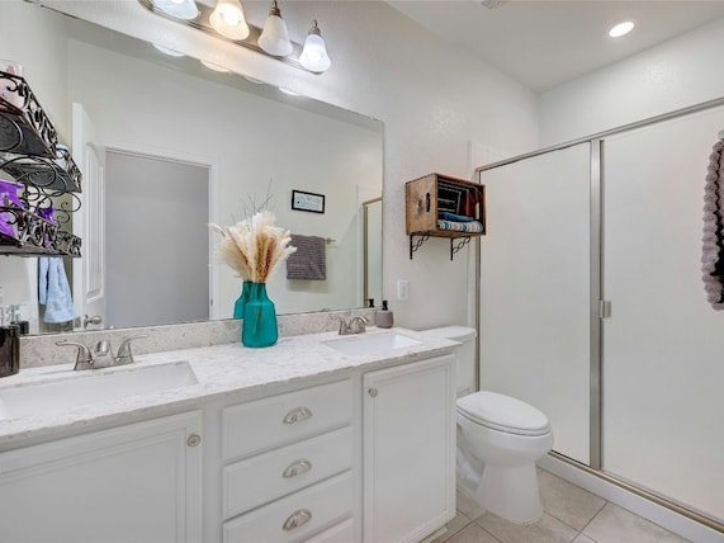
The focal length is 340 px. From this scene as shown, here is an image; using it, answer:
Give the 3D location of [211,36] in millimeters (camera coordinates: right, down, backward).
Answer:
(-601, -945, -1395)

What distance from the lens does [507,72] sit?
2.43 meters

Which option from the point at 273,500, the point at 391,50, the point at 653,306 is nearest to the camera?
the point at 273,500

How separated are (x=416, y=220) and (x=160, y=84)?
4.15 feet

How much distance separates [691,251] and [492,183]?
1106 mm

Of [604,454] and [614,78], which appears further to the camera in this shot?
[614,78]

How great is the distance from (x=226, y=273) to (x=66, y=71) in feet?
2.74

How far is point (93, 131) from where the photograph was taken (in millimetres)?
1216

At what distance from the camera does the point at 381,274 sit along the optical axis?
1864 mm

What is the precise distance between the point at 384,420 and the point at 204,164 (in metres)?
1.23

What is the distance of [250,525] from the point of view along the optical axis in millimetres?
960

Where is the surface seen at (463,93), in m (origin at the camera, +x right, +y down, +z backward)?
(0.68, -1.18, -2.20)

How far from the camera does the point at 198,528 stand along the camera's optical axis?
89 centimetres

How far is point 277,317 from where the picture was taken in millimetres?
1515

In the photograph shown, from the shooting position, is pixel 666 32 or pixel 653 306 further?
pixel 666 32

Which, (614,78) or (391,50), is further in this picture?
(614,78)

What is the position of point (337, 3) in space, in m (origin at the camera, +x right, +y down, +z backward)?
(-0.12, -1.35, -1.71)

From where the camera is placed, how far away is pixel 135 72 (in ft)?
4.21

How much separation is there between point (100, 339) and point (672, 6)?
3.13 metres

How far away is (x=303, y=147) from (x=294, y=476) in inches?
53.6

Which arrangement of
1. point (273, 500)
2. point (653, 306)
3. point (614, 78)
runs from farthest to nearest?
point (614, 78) > point (653, 306) > point (273, 500)

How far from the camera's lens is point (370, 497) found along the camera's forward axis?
1182mm

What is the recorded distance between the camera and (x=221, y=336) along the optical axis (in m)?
1.41
